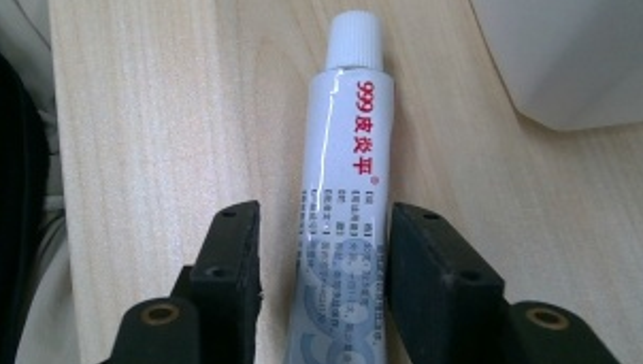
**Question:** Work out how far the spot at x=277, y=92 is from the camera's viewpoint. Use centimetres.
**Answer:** 14cm

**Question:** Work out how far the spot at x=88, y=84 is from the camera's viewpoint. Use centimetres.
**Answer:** 14cm

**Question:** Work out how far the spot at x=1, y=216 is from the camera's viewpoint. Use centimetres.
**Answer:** 20cm

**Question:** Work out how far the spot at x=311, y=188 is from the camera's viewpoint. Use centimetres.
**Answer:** 11cm

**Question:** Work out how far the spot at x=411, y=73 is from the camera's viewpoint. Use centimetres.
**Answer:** 13cm

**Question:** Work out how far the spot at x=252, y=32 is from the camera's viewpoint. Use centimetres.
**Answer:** 14cm

